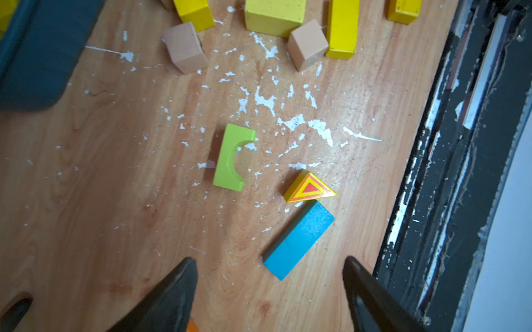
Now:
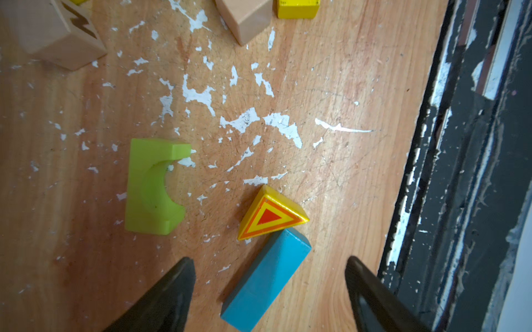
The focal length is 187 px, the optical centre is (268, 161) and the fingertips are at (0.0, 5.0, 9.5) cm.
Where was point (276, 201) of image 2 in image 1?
[315, 178]
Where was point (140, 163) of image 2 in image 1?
[231, 139]
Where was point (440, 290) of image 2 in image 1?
[427, 270]
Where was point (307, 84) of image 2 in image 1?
[340, 102]
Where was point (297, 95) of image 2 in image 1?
[332, 109]
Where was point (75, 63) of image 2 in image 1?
[189, 70]
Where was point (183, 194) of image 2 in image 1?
[245, 169]
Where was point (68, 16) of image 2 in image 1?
[199, 42]
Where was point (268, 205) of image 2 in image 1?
[311, 180]
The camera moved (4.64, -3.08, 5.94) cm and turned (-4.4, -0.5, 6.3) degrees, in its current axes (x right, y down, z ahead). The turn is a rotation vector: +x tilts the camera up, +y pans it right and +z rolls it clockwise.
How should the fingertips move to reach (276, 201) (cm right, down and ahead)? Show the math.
Same point in image 1: (315, 178)
Lens distortion: small
Without the rotation = (315, 178) rotated by (4.4, 0.5, -6.3) degrees = (317, 158)
Disparity in y = 158 - 201 = -43 px
Pixels from centre = 158 - 161 = -3 px
Depth = (focal length * move down - pixels from centre * move ahead) / disparity = (187 * (-3.08) - (-3) * 5.94) / (-43) = (-575.96 - (-17.82)) / (-43) = -558.14 / (-43) = 13.0 cm
Right of the camera ≈ 0.5 cm
Down from the camera ≈ 2.6 cm
From the fingertips = (right, down, depth) - fingertips = (0.5, 2.6, 13.0) - (0.0, 5.0, 9.5) = (0.5, -2.4, 3.5) cm
Between the fingers? no
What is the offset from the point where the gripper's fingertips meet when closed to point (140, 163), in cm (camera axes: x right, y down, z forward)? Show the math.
Same point in image 1: (231, 139)
Lens distortion: small
Without the rotation = (231, 139) rotated by (4.4, 0.5, -6.3) degrees = (229, 129)
Disparity in x = 229 - 140 = 89 px
Pixels from centre = 229 - 268 = -39 px
Depth = (focal length * move right - pixels from centre * move ahead) / disparity = (187 * 4.64 - (-39) * 5.94) / 89 = (867.68 - (-231.66)) / 89 = 1099.34 / 89 = 12.4 cm
Right of the camera = (x - centre x) * depth / focal length = (140 - 268) * 12.4 / 187 = -8.5 cm
Down from the camera = (y - centre y) * depth / focal length = (163 - 161) * 12.4 / 187 = 0.1 cm
From the fingertips = (right, down, depth) - fingertips = (-8.5, 0.1, 12.4) - (0.0, 5.0, 9.5) = (-8.5, -4.9, 2.9) cm
Between the fingers? no
